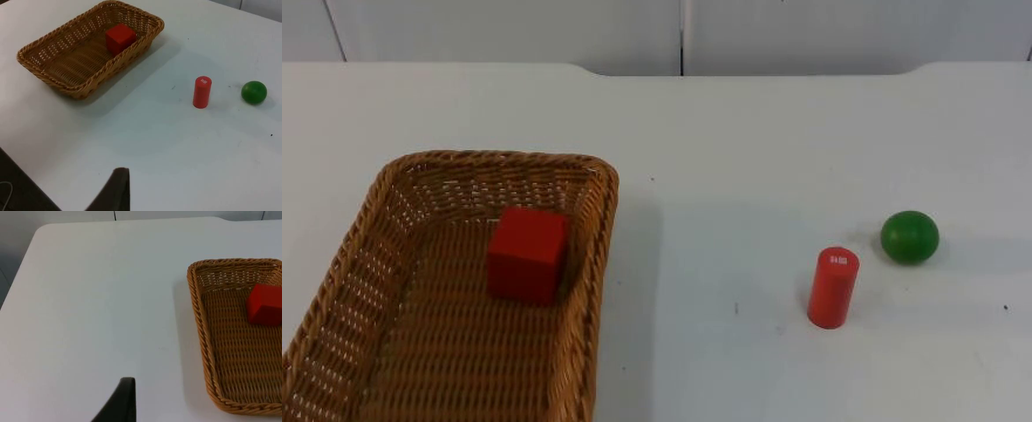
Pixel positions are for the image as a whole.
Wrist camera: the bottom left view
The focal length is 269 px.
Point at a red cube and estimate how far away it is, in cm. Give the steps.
Location: (264, 304)
Opposite edges: (264, 284), (264, 325)
Span in the image = 325 - 284 = 41 px
Physical span ≈ 7.0 cm
Depth = focal length * physical span / span in the image = 269 * 7.0 / 41 = 45.9 cm
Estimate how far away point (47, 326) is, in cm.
51.9
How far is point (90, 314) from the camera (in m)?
0.534
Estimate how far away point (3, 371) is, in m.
0.460
